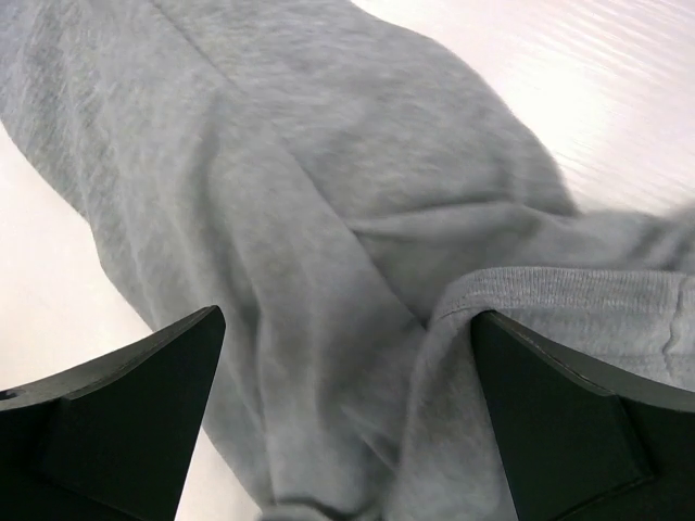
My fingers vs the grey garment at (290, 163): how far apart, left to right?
left 2 centimeters
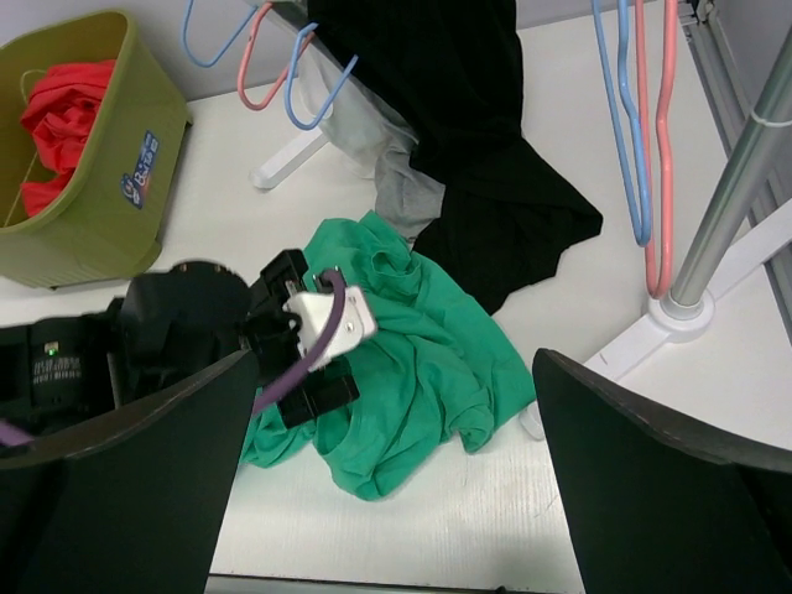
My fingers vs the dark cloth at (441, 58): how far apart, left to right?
right 4 centimeters
